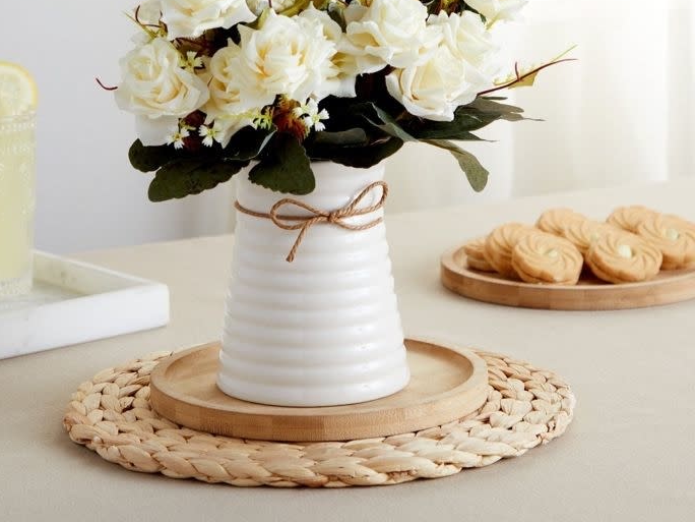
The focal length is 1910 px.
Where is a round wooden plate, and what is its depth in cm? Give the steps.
Location: (376, 418)
Edges: (153, 403), (486, 394)
Apparent size = sqrt((486 - 153)**2 + (403 - 394)**2) = 333 px
Actual size ~ 21.6 cm
Depth = focal length * actual size / apparent size = 1910 * 21.6 / 333 = 123.9 cm
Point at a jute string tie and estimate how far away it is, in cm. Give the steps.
Location: (320, 215)
Edges: (235, 207), (383, 205)
Apparent size = sqrt((383 - 235)**2 + (207 - 205)**2) = 148 px
Actual size ~ 9.6 cm
Depth = focal length * actual size / apparent size = 1910 * 9.6 / 148 = 123.9 cm
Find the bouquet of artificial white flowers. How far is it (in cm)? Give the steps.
Location: (304, 30)
Edges: (136, 36), (517, 11)
Apparent size = sqrt((517 - 136)**2 + (36 - 11)**2) = 382 px
Actual size ~ 24.1 cm
Depth = focal length * actual size / apparent size = 1910 * 24.1 / 382 = 120.5 cm
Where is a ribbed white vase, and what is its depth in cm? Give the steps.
Location: (313, 302)
Edges: (307, 404), (317, 164)
Apparent size = sqrt((317 - 307)**2 + (404 - 164)**2) = 240 px
Actual size ~ 15.6 cm
Depth = focal length * actual size / apparent size = 1910 * 15.6 / 240 = 124.2 cm
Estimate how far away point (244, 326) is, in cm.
125.6
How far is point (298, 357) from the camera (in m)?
1.237
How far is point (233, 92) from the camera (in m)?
1.184
